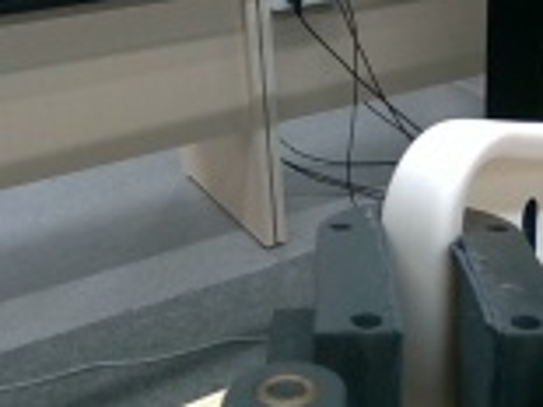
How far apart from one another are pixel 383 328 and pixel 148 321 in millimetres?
1676

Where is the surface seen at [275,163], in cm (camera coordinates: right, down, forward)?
(1.3, -9.7, 186.8)

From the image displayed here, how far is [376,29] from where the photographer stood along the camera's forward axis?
1.817 metres

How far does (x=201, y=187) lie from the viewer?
2302 millimetres

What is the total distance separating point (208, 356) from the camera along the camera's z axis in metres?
1.582

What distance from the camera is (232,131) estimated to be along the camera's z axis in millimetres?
1793

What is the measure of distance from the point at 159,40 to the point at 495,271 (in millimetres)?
1599

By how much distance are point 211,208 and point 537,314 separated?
2.107 metres

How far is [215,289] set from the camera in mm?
1804

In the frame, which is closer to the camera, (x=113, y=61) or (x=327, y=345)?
(x=327, y=345)

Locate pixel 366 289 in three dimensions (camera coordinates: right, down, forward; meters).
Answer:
(0.011, 0.010, 0.086)

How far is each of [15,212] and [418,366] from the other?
2.289 meters

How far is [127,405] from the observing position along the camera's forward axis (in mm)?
1476

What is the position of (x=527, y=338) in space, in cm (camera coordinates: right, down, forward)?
(2.6, 1.4, 7.4)

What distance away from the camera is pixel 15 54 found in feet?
4.974

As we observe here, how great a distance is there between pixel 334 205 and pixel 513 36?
806 mm

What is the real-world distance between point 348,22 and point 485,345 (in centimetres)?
172.7

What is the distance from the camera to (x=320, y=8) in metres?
1.716

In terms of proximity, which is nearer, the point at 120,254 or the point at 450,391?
the point at 450,391

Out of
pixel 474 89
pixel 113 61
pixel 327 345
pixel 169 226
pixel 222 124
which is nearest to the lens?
pixel 327 345

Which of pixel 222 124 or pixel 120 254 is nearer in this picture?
pixel 222 124

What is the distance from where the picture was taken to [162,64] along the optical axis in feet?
5.426

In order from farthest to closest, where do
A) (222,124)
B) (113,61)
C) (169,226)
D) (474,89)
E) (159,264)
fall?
(474,89)
(169,226)
(159,264)
(222,124)
(113,61)
